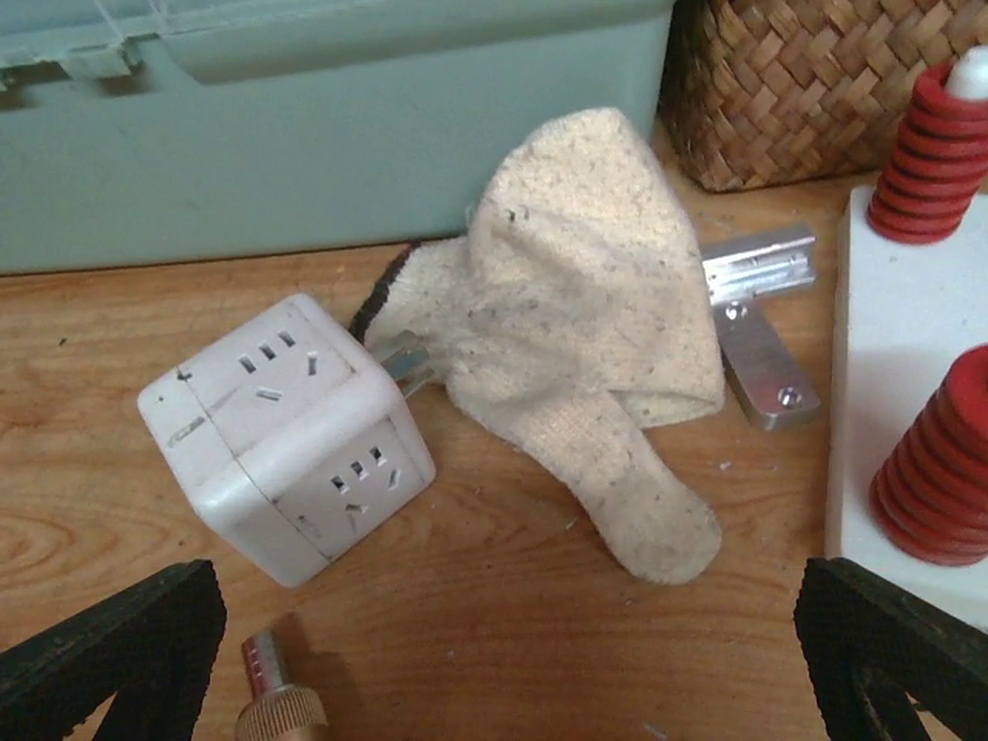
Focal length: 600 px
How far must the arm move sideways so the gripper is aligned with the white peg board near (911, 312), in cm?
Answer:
Right by 13.1 cm
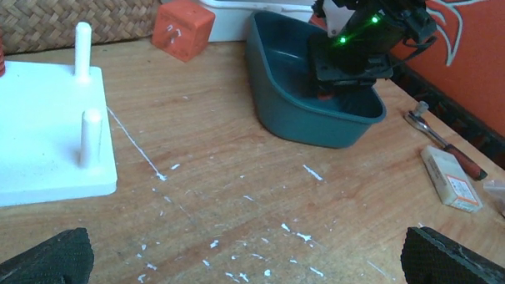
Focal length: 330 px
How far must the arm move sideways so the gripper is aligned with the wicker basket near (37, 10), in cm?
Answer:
Left by 21.3 cm
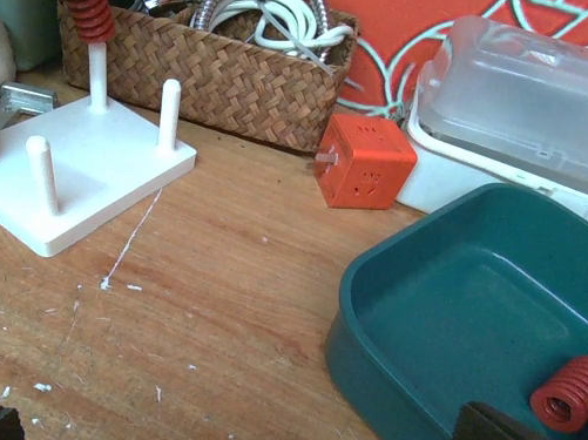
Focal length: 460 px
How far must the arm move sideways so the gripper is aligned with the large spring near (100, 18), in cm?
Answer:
Left by 10.4 cm
